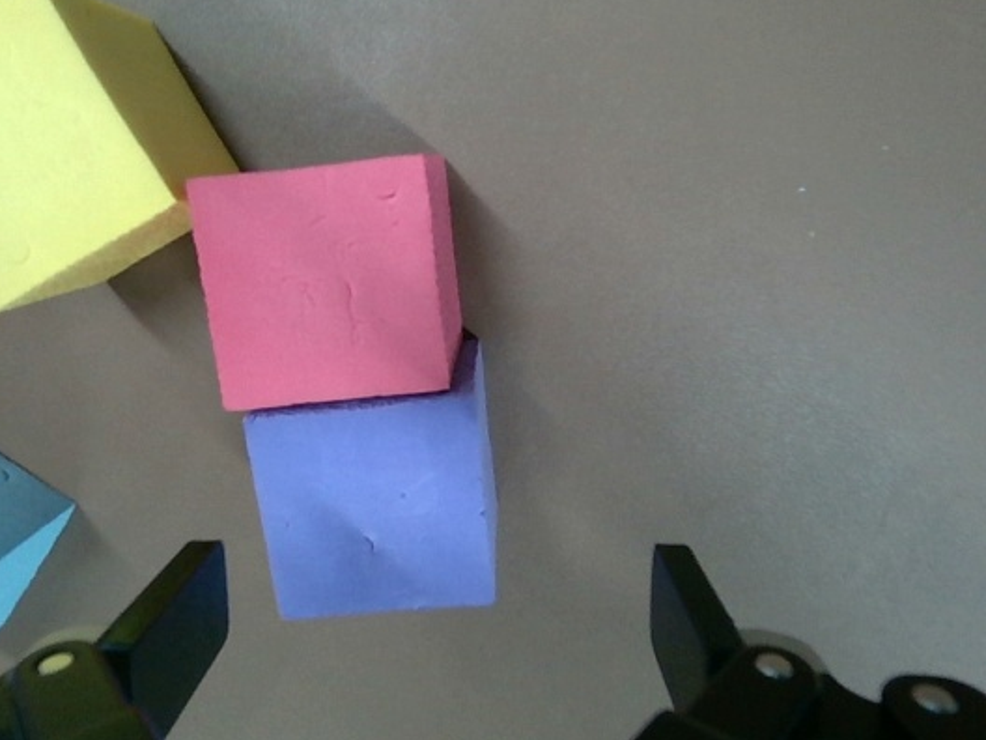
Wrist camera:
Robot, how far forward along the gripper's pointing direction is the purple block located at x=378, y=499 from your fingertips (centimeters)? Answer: 2.7 centimeters
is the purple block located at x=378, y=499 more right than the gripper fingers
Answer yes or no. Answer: no
